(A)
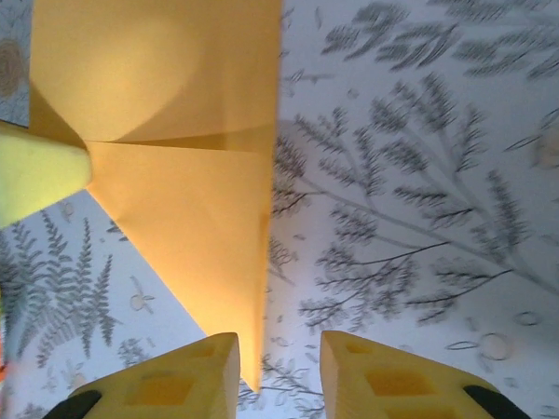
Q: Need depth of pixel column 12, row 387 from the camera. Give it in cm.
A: 23.2 cm
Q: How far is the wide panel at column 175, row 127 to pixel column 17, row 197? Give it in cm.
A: 6.8 cm
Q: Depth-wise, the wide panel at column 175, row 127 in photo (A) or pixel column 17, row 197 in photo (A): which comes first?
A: pixel column 17, row 197 in photo (A)
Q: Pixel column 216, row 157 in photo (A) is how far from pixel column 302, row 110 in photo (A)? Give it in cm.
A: 4.3 cm
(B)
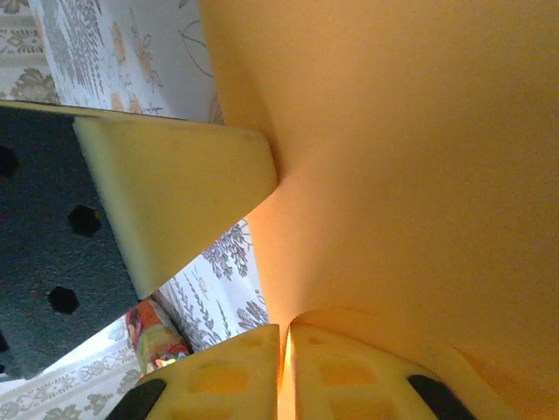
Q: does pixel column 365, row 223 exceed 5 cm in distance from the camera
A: yes
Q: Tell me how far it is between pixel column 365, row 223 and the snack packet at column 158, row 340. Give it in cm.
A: 20.6 cm
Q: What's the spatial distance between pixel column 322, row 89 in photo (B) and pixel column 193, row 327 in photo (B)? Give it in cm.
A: 18.8 cm
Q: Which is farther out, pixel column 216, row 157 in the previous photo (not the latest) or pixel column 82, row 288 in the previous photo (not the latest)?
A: pixel column 82, row 288 in the previous photo (not the latest)
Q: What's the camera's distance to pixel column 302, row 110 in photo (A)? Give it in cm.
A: 15.0 cm
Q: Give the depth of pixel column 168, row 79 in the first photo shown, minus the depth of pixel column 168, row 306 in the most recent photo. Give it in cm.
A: -9.3 cm
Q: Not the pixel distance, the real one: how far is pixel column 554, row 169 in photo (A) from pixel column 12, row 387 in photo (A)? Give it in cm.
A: 31.4 cm
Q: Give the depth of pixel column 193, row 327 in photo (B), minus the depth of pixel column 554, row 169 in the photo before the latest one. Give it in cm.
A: 10.0 cm
